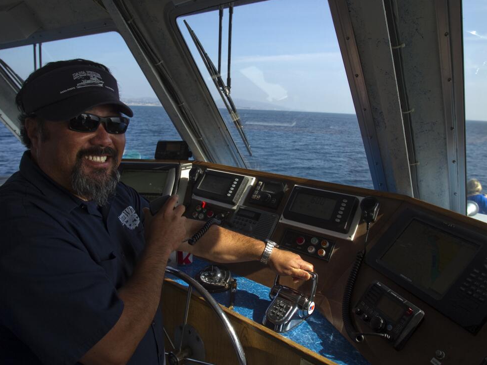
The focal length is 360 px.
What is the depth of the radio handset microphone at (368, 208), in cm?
149.3
